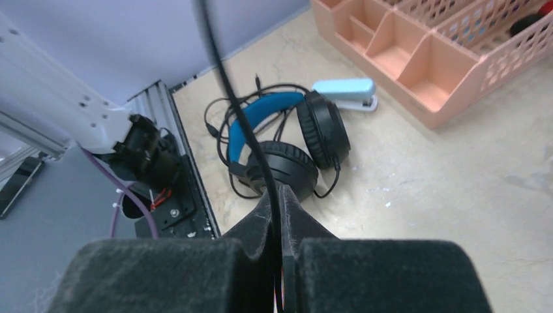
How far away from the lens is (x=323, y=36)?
58.3 centimetres

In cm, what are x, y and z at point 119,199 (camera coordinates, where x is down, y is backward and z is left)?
(7.2, -53.4, 31.0)

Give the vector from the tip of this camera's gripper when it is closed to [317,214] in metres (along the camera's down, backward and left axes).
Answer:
(0.061, -0.254, -0.052)

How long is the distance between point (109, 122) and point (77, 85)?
0.179 feet

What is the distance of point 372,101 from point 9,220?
31.52 inches

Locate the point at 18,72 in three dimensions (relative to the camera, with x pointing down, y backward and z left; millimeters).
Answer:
(-90, -284, 267)

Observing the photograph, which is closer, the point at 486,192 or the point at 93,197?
the point at 486,192

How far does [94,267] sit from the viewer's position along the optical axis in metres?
0.032

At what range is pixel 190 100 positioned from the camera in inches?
24.82

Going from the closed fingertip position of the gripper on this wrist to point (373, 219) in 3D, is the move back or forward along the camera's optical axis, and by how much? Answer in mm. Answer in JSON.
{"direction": "forward", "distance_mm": 225}

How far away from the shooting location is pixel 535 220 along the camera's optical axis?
1.034ft

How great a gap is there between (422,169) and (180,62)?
1.934 feet

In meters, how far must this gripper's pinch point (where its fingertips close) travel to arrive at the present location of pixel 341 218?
0.261

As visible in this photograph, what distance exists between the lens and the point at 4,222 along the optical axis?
0.621 m

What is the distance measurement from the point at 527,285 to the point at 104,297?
395mm

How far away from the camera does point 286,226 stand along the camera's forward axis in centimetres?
8.9

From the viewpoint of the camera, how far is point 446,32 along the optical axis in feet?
1.304

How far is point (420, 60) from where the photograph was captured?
0.411m

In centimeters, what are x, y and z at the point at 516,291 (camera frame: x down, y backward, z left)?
(13.5, -29.1, -24.5)

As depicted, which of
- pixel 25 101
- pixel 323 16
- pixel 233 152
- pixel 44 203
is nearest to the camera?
pixel 25 101

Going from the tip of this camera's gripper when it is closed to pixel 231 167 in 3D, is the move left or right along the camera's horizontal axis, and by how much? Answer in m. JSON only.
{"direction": "left", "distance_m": 0.073}

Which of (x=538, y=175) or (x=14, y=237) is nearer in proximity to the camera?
(x=538, y=175)

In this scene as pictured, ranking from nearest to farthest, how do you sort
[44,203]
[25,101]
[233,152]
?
[25,101] → [233,152] → [44,203]

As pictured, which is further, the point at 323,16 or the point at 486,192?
the point at 323,16

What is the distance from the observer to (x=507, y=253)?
30.9 cm

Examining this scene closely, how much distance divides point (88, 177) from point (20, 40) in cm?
38.8

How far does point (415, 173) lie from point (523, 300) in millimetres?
173
